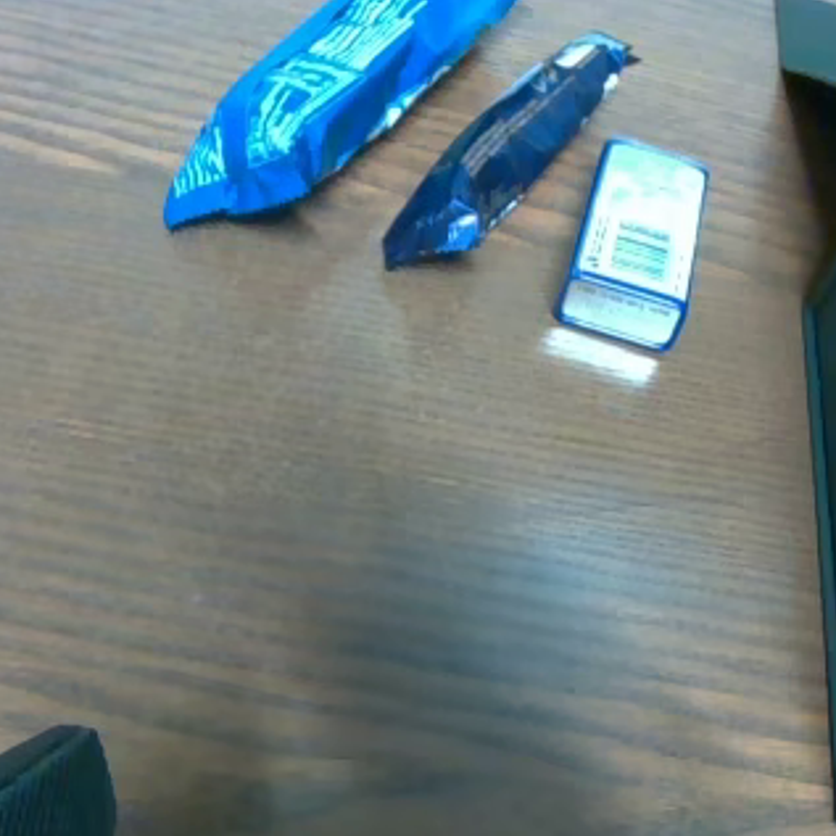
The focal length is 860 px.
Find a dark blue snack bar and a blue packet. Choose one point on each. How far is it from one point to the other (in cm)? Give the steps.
Dark blue snack bar: at (481, 178), depth ≈ 27.2 cm
Blue packet: at (336, 85), depth ≈ 26.6 cm
Offset in the image plane ≈ 5.3 cm
Depth offset = 27.2 − 26.6 = 0.6 cm
Straight-line distance = √(offset in the image plane² + depth offset²) = √(5.3² + 0.6²) = 5.3 cm
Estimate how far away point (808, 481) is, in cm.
26.3
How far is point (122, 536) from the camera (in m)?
0.212
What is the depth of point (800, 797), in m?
0.207
